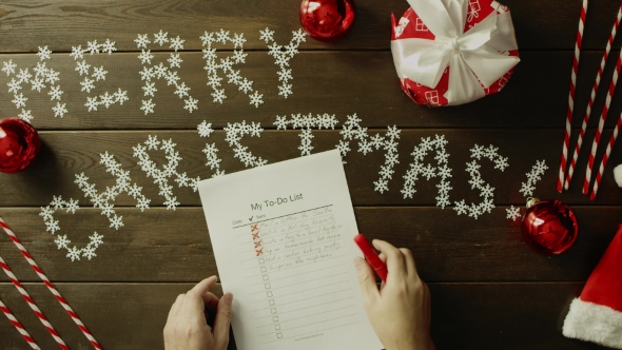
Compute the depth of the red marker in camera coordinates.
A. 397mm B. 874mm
B. 874mm
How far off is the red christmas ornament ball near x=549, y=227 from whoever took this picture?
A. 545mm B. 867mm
B. 867mm
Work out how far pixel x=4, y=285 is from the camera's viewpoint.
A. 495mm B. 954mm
B. 954mm
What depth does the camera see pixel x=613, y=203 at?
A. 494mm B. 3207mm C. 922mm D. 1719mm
C. 922mm
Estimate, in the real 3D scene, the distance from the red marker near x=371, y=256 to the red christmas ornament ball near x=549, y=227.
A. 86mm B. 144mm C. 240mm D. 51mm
C. 240mm
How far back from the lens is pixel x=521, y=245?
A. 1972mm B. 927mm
B. 927mm
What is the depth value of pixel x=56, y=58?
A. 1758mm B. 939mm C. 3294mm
B. 939mm
